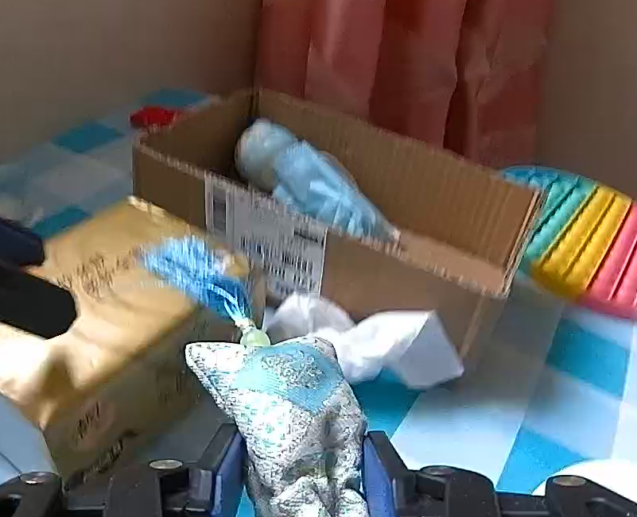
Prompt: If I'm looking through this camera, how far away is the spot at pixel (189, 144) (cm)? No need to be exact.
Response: roughly 38 centimeters

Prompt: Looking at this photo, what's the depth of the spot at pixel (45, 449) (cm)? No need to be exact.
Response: roughly 19 centimeters

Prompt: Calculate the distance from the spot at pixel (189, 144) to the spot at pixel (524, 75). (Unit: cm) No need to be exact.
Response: roughly 78 centimeters

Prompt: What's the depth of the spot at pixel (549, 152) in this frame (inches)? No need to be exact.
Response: roughly 43 inches

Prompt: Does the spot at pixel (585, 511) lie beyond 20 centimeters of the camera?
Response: no

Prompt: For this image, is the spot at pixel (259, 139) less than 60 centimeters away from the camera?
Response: yes

